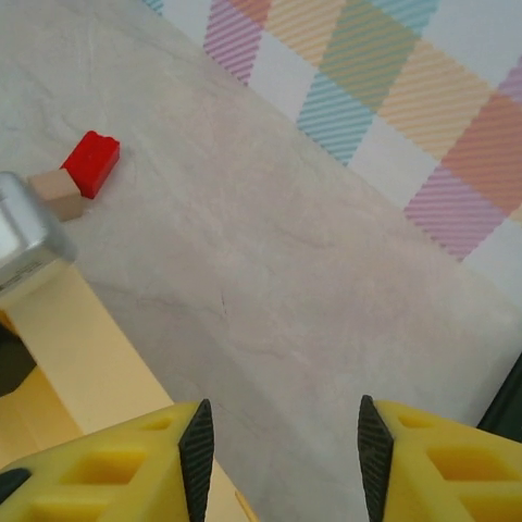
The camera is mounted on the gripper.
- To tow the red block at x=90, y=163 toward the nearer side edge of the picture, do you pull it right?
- no
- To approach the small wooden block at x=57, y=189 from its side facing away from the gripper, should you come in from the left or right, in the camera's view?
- left
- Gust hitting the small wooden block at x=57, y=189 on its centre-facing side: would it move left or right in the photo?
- left
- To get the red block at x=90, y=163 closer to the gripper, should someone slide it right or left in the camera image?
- right
